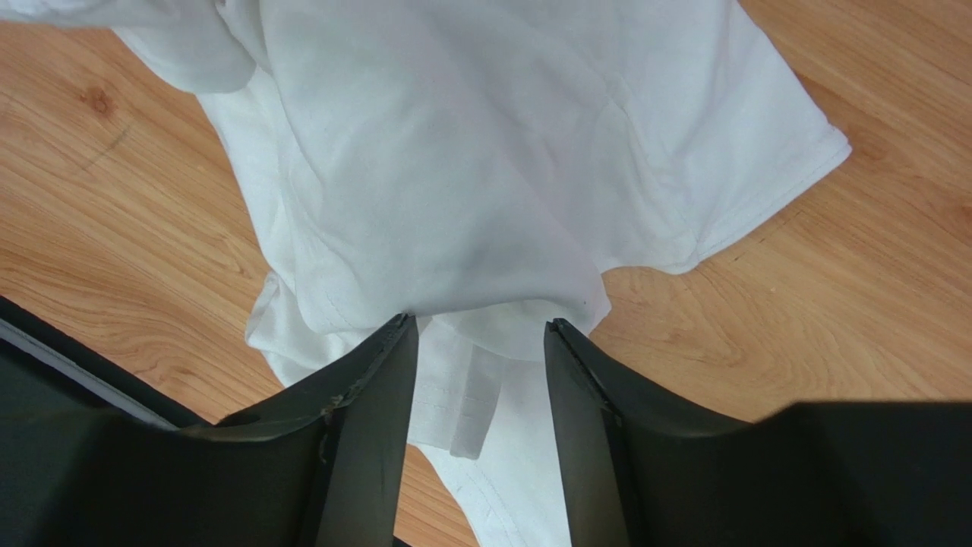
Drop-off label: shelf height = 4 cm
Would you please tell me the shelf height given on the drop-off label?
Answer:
4 cm
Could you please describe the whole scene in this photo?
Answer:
A piece of white clothing or cloth lies crumpled on a wooden surface with a visible grain. Two dark gripper fingers reach in from the bottom of the view, over the fabric. Another dark object with a lighter strip along it is at the lower left.
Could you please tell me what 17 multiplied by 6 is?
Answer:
102
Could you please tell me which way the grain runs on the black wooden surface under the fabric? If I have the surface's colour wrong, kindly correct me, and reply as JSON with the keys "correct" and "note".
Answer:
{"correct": false, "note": "The wooden surface is light brown, not black."}
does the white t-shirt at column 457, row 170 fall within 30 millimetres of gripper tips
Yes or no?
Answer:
no
